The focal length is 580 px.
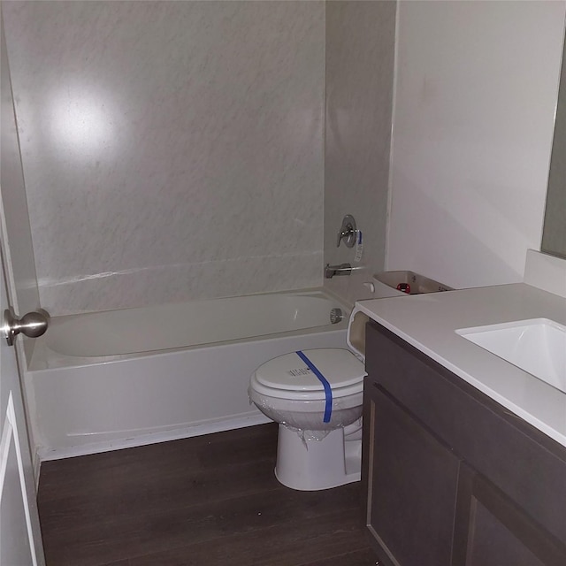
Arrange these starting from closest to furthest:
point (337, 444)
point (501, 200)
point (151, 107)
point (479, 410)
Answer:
point (479, 410) → point (501, 200) → point (337, 444) → point (151, 107)

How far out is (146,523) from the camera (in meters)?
2.02

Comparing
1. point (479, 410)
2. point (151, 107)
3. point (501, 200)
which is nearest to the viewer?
point (479, 410)

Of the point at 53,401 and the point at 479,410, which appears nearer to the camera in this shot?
the point at 479,410

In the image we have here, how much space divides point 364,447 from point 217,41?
2.15 meters

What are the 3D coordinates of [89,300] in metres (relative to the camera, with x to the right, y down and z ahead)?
(-1.00, 0.09, 3.01)

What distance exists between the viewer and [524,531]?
1029 mm

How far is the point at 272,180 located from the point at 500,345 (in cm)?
197

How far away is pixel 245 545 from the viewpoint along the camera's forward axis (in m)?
1.91

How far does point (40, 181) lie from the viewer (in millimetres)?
2797

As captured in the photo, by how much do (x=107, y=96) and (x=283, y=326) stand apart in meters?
1.51

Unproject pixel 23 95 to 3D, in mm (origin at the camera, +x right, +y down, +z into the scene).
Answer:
(-1202, -866, 2689)

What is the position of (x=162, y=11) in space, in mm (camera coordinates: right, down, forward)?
(-578, -1298, 2781)

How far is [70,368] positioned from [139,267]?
797 millimetres

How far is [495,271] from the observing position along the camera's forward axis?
6.16ft

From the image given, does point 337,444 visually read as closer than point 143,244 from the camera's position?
Yes

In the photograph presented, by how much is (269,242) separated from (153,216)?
0.65 m

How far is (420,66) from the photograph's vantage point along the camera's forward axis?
7.20 ft

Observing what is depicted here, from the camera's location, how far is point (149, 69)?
2822 mm

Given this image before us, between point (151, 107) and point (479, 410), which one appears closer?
point (479, 410)

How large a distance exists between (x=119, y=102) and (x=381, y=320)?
76.7 inches

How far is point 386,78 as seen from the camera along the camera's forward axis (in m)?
2.44

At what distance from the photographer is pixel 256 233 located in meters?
3.21
